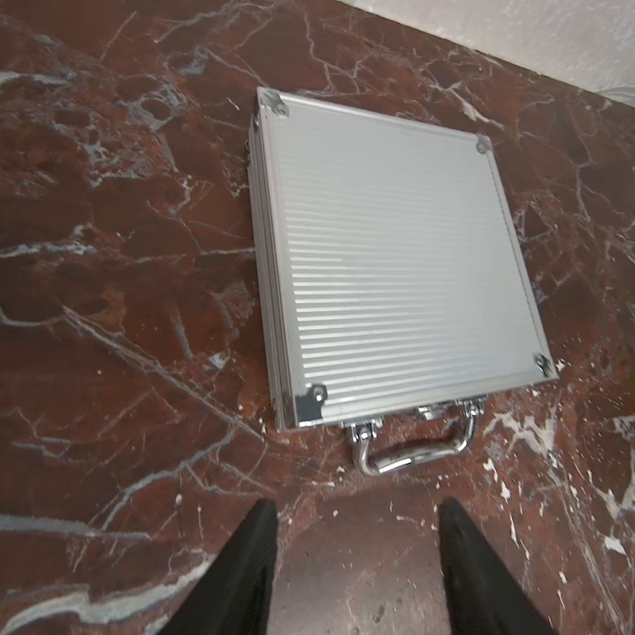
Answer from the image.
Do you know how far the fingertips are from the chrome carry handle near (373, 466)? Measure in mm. 165 mm
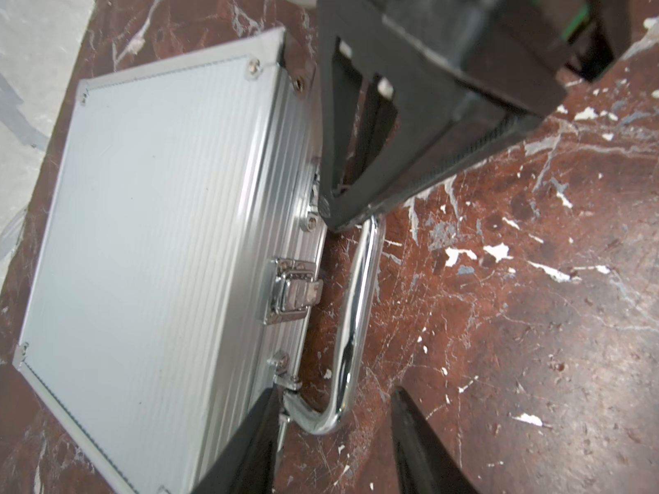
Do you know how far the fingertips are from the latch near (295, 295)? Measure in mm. 55 mm
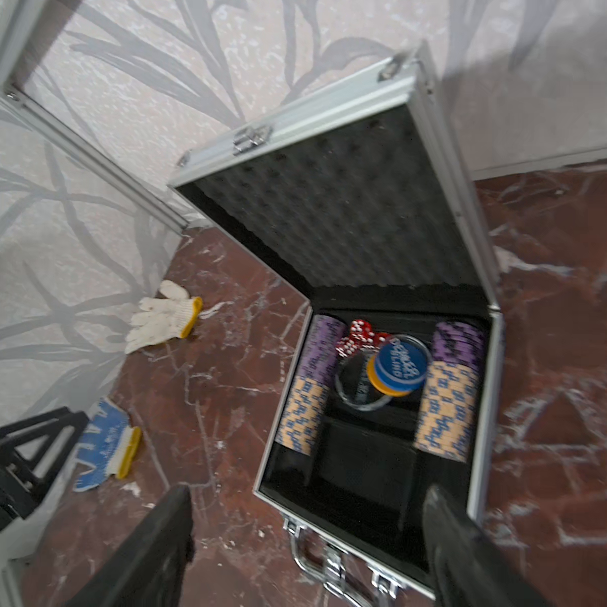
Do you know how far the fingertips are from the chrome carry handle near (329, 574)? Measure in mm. 258 mm
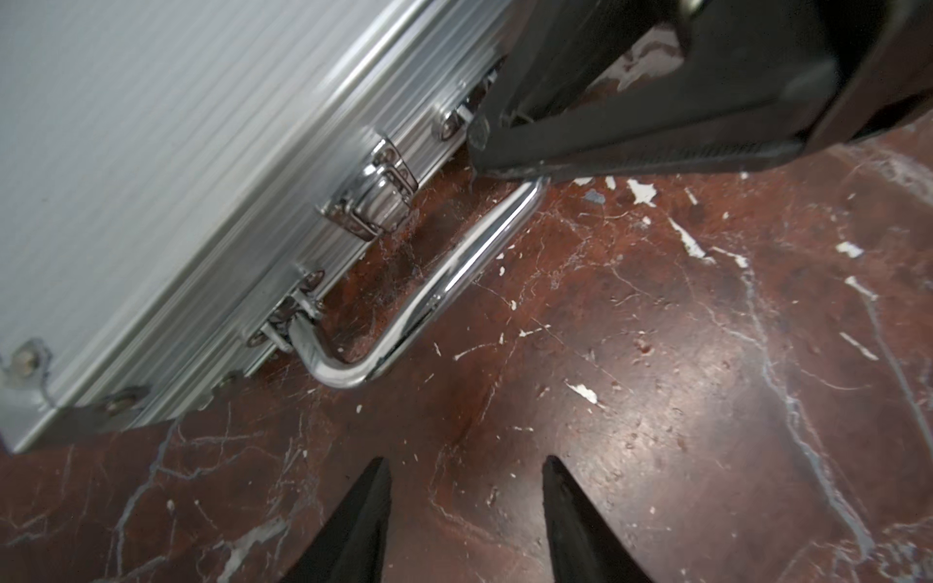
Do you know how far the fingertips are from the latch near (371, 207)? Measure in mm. 82 mm
